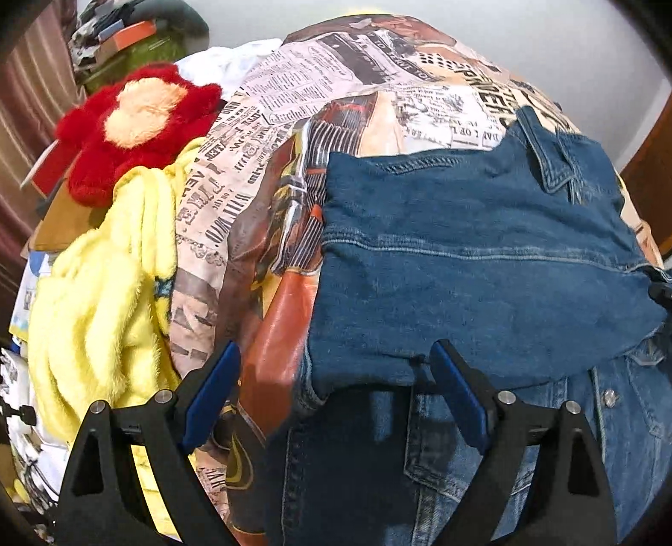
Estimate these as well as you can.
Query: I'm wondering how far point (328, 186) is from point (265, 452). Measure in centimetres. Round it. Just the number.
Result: 21
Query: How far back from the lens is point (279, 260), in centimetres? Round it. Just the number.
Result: 20
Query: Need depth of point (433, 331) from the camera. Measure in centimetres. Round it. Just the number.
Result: 16
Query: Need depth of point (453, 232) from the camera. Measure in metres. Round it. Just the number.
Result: 0.19
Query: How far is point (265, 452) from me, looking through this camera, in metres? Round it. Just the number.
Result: 0.13
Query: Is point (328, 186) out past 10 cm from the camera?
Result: Yes.
